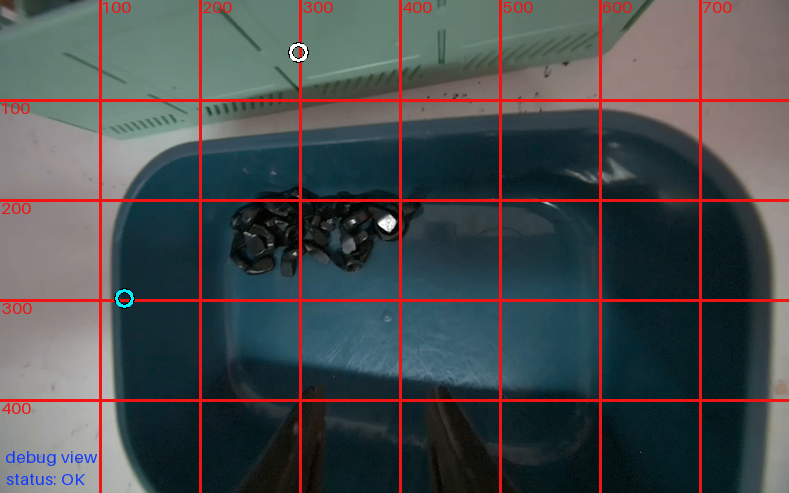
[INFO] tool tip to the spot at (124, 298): 13.2 centimeters
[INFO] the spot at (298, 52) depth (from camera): 13.1 centimeters
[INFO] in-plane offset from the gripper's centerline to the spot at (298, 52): 4.0 centimeters to the left, then 10.6 centimeters up
